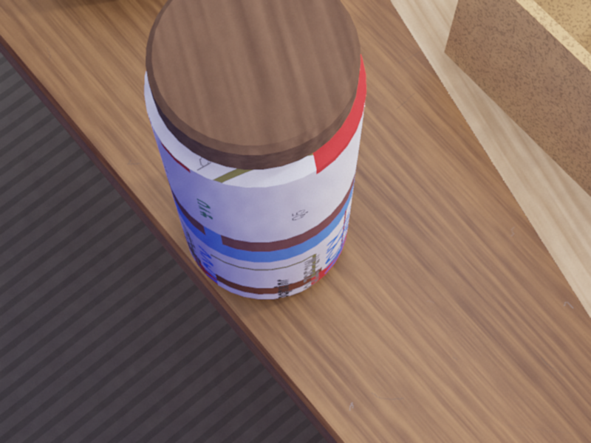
The point at (5, 102) appears at a camera distance of 1194 millimetres.
By my estimate, the jar at (258, 134) is 303 millimetres from the camera.
In the real scene, the jar at (258, 134) and the point at (83, 317) are separated by 847 millimetres, point to point.
Of the point at (572, 90) and the point at (232, 91), nearest the camera position is the point at (232, 91).
